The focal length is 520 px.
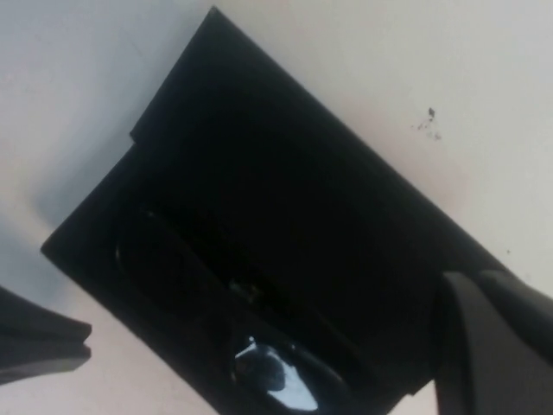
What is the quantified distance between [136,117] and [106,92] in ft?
0.068

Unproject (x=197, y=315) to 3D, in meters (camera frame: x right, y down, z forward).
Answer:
(-0.032, 0.045, 0.230)

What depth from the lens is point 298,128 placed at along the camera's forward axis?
231 millimetres

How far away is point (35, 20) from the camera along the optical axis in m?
0.280

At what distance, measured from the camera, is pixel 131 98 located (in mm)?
274

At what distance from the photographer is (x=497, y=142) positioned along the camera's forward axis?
0.259 meters

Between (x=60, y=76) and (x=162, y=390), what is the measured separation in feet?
0.563

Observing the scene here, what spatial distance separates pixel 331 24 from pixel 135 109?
0.364 feet

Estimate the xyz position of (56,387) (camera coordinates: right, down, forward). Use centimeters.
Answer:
(-10.8, 8.9, 26.6)

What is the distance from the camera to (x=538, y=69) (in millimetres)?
261

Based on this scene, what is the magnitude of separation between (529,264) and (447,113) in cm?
8.4

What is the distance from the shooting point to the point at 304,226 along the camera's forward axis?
0.754ft

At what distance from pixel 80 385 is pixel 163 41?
0.182 metres

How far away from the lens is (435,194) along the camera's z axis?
26.0 centimetres

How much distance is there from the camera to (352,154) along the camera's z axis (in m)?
0.230

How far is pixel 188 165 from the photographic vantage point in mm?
234

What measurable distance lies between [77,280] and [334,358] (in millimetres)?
119

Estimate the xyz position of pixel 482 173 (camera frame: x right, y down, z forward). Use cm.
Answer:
(10.5, -2.0, 25.8)
